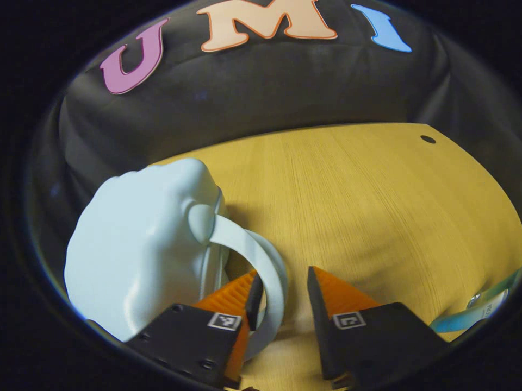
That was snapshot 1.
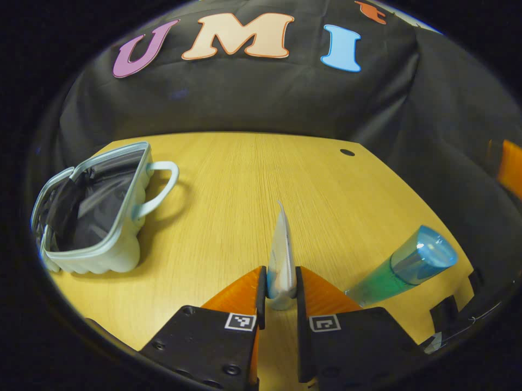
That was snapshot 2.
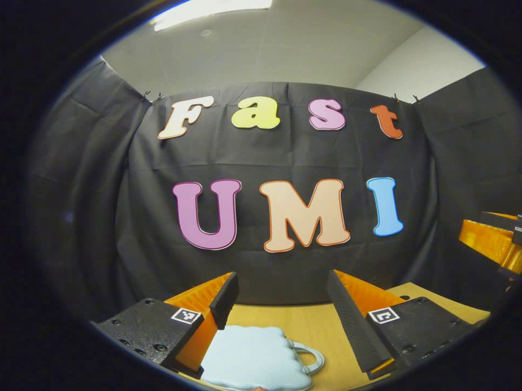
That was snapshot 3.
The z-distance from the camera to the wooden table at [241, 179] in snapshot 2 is 34.6 cm.
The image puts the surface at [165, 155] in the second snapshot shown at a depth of 43.2 cm.
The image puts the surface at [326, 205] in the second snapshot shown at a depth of 29.4 cm.
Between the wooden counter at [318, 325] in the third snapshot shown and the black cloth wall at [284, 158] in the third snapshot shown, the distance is 75.1 cm.
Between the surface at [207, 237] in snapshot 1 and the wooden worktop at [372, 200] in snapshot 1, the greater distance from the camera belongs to the wooden worktop at [372, 200] in snapshot 1.
